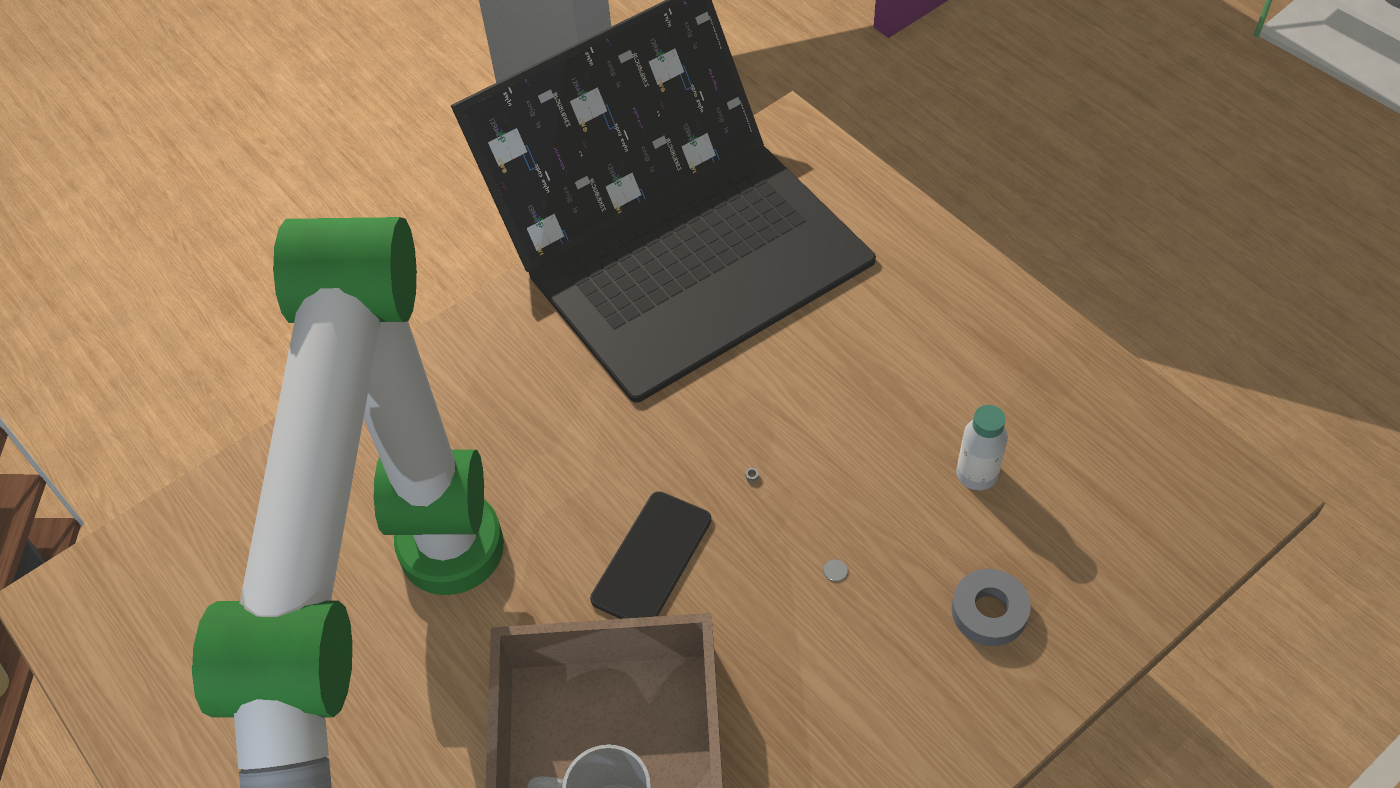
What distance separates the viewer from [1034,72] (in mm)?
2862

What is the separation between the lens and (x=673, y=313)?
156.6cm

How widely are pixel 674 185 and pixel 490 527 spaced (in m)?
0.495

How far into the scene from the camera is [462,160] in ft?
9.142

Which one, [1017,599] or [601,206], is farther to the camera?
[601,206]

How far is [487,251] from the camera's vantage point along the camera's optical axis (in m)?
2.650

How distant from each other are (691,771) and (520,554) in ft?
0.928

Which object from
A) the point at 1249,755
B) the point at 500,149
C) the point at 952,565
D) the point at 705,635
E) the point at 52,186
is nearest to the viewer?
the point at 705,635

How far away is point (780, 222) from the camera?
5.360ft

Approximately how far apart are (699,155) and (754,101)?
1220mm

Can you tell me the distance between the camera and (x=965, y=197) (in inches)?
105.45

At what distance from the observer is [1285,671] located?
2116 millimetres

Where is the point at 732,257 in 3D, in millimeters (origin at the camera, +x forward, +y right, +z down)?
(1607, 37, -154)

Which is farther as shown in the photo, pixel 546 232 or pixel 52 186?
pixel 52 186

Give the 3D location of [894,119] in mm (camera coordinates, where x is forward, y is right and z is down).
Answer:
(2803, 383, -540)

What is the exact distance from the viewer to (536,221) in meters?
1.598

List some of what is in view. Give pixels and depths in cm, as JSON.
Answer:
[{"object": "laptop", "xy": [653, 197], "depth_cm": 165.8}, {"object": "phone", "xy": [651, 558], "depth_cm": 139.7}]

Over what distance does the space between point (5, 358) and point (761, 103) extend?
1490mm
